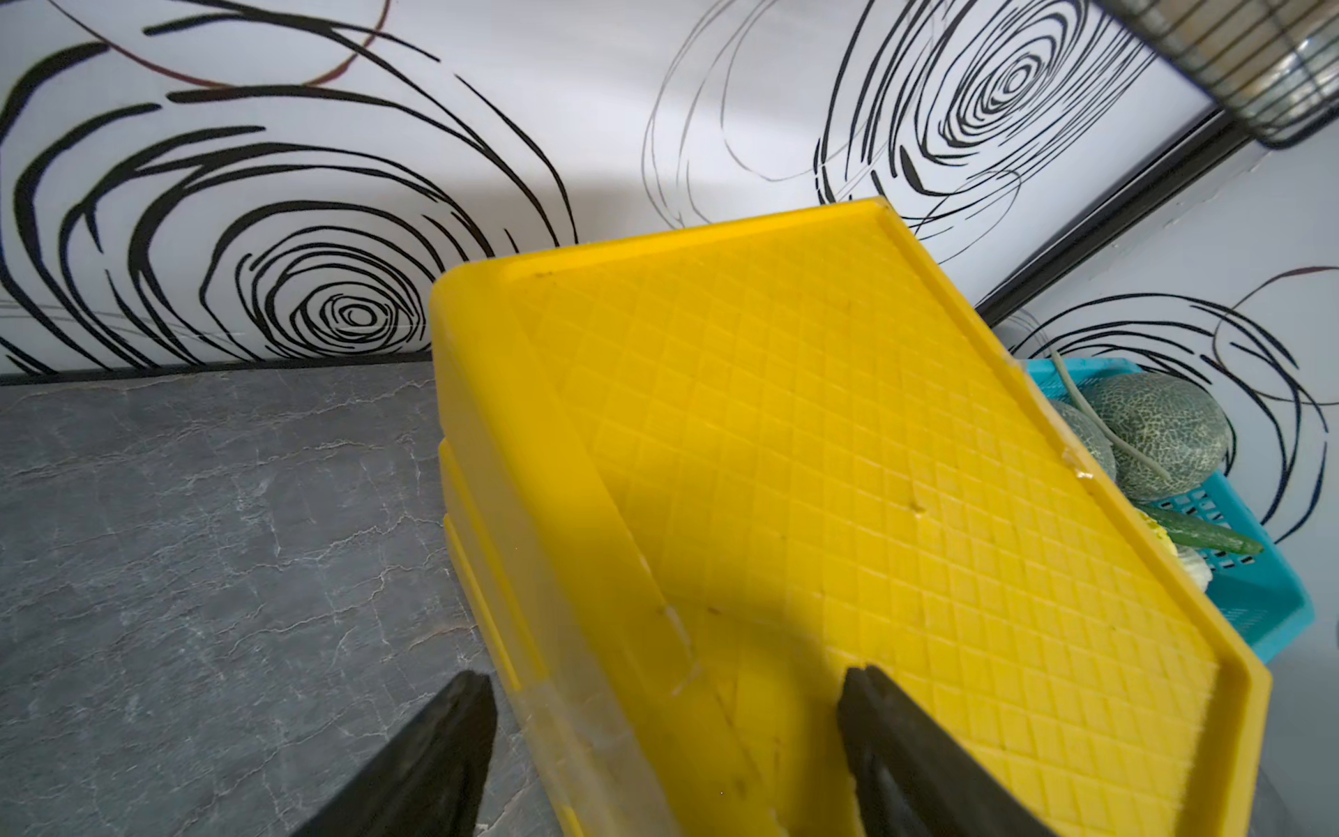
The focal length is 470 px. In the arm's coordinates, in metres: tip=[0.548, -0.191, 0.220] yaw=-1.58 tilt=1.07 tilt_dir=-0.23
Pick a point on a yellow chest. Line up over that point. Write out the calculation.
Yellow chest: pixel (834, 434)
Where the gripper would land: (665, 687)
Offset right in the picture: about 0.044 m
Offset up in the picture: about 0.057 m
Picture right, in the arm's axes = (cos(yaw), sin(yaw)) = (cos(-1.58), sin(-1.58)) = (-0.009, -1.000)
Picture up, in the arm's axes = (-sin(yaw), cos(yaw)) = (1.000, -0.009)
Move = offset right * picture right + offset up * picture up = 0.044 * (-0.009, -1.000) + 0.057 * (1.000, -0.009) = (0.057, -0.045) m
Goal = tip + move = (0.548, -0.191) + (0.057, -0.045) = (0.605, -0.236) m
Length of the move = sqrt(0.057^2 + (-0.045)^2) = 0.073 m
Lined up before moving (within 0.02 m)? 0.073 >= 0.02, so no
